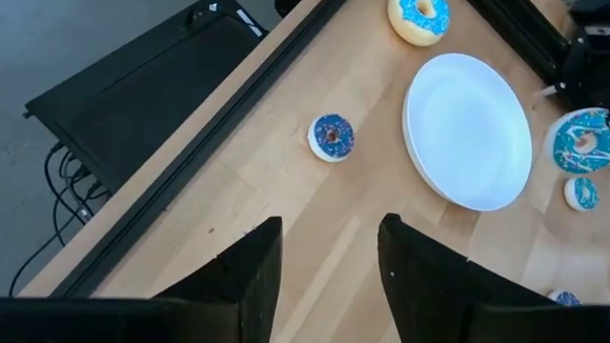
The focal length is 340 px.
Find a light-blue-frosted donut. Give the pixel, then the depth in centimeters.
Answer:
[421, 6], 41.8 centimeters

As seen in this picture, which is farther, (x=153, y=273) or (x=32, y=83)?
(x=32, y=83)

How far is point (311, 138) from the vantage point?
0.34 meters

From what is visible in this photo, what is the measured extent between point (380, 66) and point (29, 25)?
44.57 inches

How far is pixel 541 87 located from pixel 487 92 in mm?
138

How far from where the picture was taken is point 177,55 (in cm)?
66.8

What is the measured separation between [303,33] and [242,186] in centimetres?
17.7

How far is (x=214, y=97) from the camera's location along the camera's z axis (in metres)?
0.32

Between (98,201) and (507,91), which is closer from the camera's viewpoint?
(507,91)

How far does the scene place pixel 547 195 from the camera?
1.543 feet

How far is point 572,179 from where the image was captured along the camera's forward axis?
478mm

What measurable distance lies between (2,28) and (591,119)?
1.36 metres

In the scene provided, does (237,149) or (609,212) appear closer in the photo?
(237,149)

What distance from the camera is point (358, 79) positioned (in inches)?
15.30

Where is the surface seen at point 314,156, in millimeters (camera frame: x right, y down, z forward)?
(10, -16, 349)

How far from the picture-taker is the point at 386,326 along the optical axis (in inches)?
13.52

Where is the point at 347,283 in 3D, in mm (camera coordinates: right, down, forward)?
(42, 110, 337)

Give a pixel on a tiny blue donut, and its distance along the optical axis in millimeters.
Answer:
(330, 137), 345 millimeters

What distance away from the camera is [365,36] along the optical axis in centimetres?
40.5
